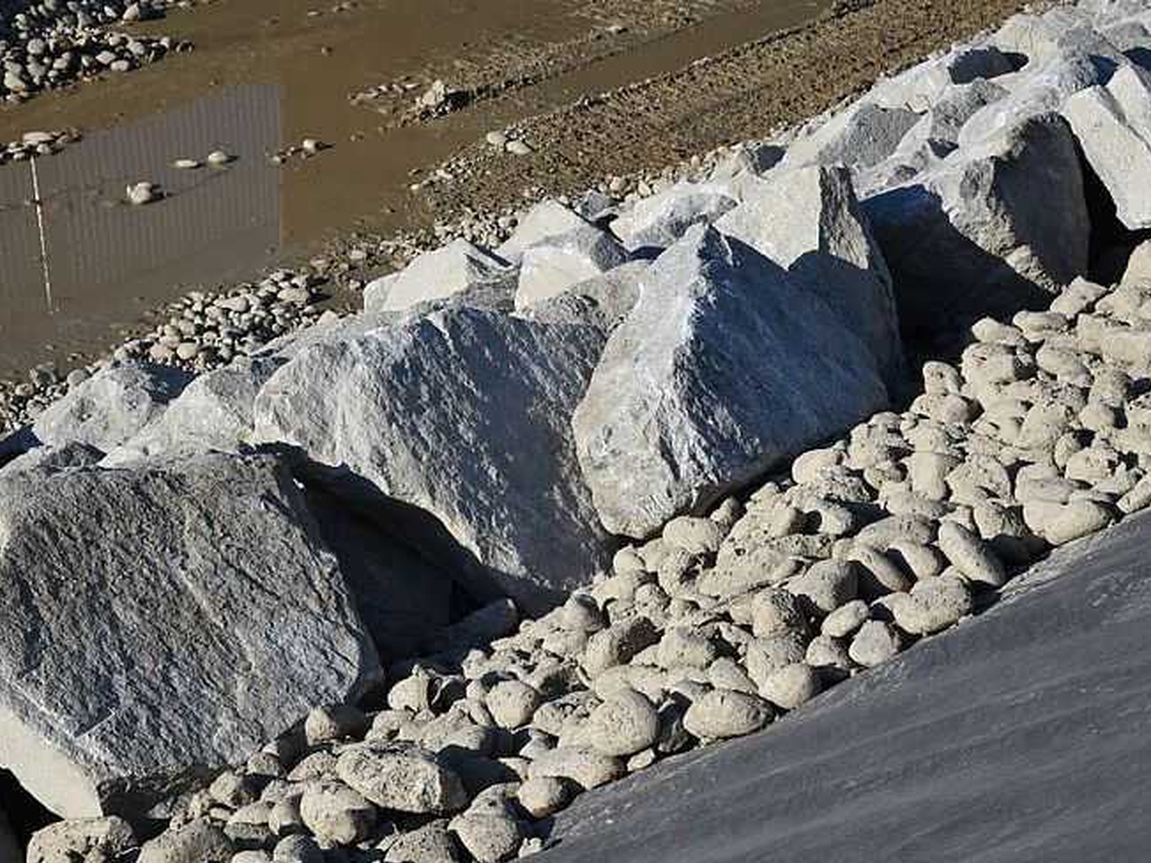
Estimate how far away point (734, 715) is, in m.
3.75
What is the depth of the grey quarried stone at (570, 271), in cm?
562.5
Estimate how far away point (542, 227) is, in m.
6.88
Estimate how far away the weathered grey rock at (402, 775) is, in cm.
375.7
